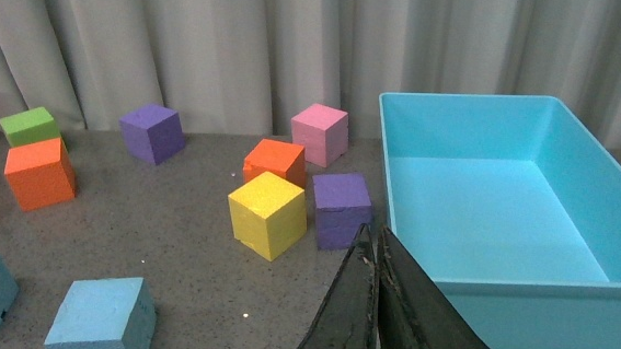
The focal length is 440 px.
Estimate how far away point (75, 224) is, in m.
0.519
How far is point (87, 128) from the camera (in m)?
0.730
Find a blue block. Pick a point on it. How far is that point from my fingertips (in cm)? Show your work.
Where the fingertips would meet: at (360, 235), depth: about 10.0 cm
Blue block: at (100, 335), depth: about 32.5 cm
Ahead = object depth - fingertip depth = 32.5 - 10.0 = 22.5 cm
Right of the fingertips: about -17.7 cm
Down from the fingertips: about 12.6 cm
Straight-line distance = sqrt(ahead^2 + right^2 + down^2) = sqrt(22.5^2 + (-17.7)^2 + 12.6^2) = 31.3 cm
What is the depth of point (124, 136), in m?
0.641
